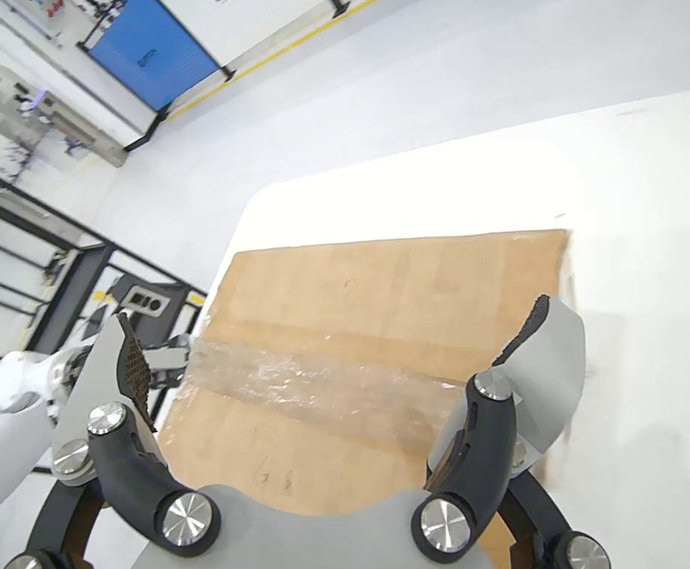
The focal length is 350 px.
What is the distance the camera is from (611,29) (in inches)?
50.76

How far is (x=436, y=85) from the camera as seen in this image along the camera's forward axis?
1.707 meters

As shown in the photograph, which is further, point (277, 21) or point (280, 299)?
point (277, 21)

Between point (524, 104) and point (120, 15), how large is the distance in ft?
12.323

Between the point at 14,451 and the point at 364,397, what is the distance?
42.6 centimetres

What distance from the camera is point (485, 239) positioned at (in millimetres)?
236

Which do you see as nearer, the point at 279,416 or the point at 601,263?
the point at 279,416

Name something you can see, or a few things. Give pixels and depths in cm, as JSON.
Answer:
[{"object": "tape", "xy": [314, 375], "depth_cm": 26.1}]

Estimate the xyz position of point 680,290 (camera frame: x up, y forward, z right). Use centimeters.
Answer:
(-0.6, 29.8, 28.5)

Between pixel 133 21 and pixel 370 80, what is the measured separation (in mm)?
2688

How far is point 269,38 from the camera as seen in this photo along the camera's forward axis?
3004 mm

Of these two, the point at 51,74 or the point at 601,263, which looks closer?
the point at 601,263

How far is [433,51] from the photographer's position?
1838mm

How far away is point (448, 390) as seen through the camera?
207 mm

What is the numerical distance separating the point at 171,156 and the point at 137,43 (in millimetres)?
1207

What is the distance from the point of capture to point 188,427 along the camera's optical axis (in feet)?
0.993

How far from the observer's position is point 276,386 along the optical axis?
274 millimetres

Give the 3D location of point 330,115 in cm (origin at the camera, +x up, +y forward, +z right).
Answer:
(100.7, 211.7, -11.9)
